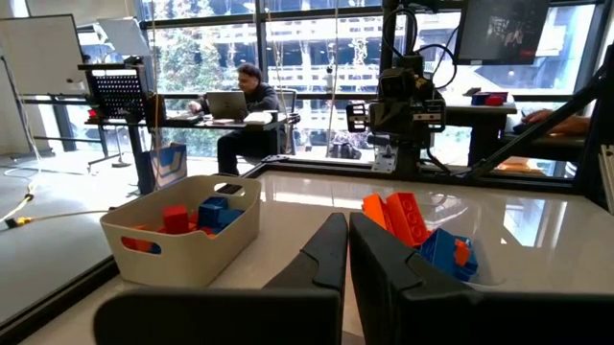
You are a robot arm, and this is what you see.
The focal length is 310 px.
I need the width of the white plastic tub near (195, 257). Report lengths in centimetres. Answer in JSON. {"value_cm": 19.6}
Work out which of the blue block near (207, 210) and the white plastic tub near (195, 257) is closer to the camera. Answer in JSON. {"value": "white plastic tub"}
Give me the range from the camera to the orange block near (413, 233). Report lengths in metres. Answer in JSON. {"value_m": 0.344}
